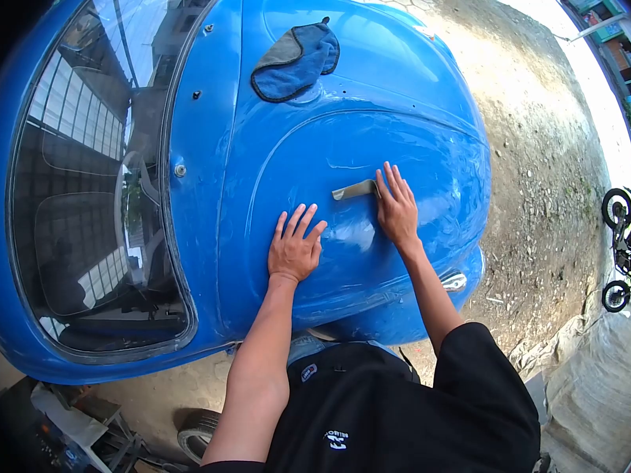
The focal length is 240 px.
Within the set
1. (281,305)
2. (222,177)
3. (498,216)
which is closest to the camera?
(281,305)

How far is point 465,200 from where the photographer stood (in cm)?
60.4

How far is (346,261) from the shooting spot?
526mm

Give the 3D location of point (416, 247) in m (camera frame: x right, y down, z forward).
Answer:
(0.208, 0.021, 0.469)

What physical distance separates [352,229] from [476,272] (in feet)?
2.102

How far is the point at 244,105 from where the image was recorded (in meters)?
0.427

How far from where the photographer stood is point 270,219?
47.0cm

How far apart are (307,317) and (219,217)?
29.5cm

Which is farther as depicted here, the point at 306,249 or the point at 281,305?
the point at 306,249

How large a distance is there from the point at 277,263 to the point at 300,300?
0.112 metres

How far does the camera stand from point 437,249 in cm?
59.4

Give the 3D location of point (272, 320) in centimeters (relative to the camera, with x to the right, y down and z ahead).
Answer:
(-6.5, 12.3, 33.7)

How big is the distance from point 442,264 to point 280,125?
55.4cm

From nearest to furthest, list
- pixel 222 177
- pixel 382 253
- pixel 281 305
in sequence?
pixel 281 305 → pixel 222 177 → pixel 382 253

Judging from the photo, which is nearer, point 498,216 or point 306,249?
point 306,249

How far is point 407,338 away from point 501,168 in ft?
5.182

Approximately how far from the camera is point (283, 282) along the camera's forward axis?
0.441 m

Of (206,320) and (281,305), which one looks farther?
(206,320)

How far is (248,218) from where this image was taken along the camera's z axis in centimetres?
46.1

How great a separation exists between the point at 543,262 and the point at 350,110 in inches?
87.58

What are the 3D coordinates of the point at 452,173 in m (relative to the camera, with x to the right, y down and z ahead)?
(0.370, -0.178, 0.569)

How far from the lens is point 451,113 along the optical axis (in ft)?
1.814

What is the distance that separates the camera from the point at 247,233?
465 millimetres
